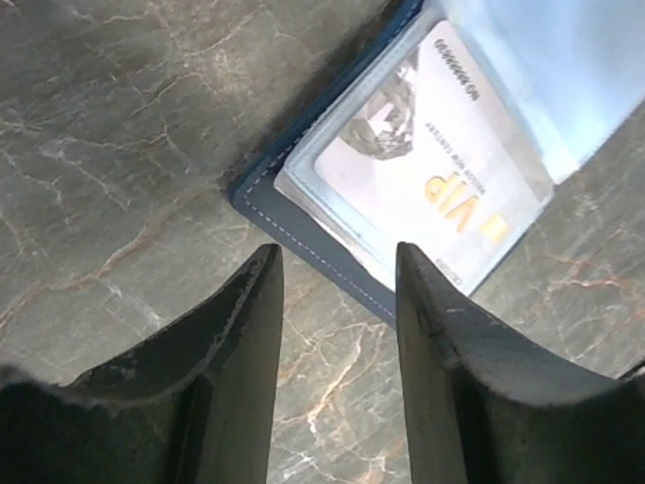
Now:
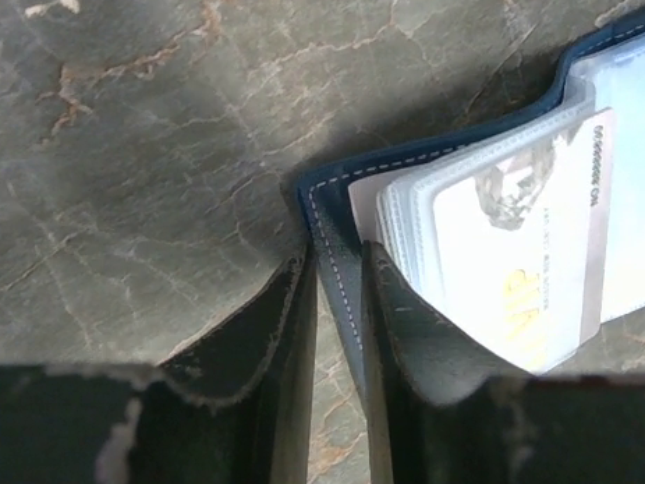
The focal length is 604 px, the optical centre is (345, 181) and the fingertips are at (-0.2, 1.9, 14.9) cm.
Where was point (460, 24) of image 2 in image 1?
out of view
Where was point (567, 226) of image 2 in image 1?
[460, 126]
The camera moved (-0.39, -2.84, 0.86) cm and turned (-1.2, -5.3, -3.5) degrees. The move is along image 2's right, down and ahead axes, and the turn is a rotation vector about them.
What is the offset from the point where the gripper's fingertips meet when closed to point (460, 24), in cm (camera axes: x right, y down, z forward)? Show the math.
In image 1: out of view, so can't triangulate
Depth ≈ 14.1 cm
Right of the camera = (x − centre x) × depth ÷ focal length = (460 − 345) × 14.1 ÷ 604 = 2.7 cm
Down from the camera = (y − centre y) × depth ÷ focal length = (24 − 181) × 14.1 ÷ 604 = -3.7 cm
From the fingertips = (right, down, depth) − fingertips = (2.7, -3.7, 14.1) − (-0.2, 1.9, 14.9) = (2.9, -5.6, -0.8) cm
Would closing now pinch that exact spot? no
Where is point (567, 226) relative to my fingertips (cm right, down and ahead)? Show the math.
In image 1: (460, 126)
Lens distortion: small
Corrected for the turn = (460, 126) rotated by (1.2, 5.3, 3.5) degrees = (523, 121)
Parallax in y = 121 − 226 = -105 px
Pixels from centre = 121 − 181 = -60 px
Depth = (focal length × move down − pixels from centre × move ahead) ÷ parallax = (604 × (-2.84) − (-60) × 0.86) ÷ (-105) = (-1715.36 − (-51.6)) ÷ (-105) = -1663.76 ÷ (-105) = 15.8 cm
Right of the camera = (x − centre x) × depth ÷ focal length = (567 − 345) × 15.8 ÷ 604 = 5.8 cm
Down from the camera = (y − centre y) × depth ÷ focal length = (226 − 181) × 15.8 ÷ 604 = 1.2 cm
From the fingertips = (right, down, depth) − fingertips = (5.8, 1.2, 15.8) − (-0.2, 1.9, 14.9) = (6.0, -0.7, 0.9) cm
Would closing now pinch that exact spot? no
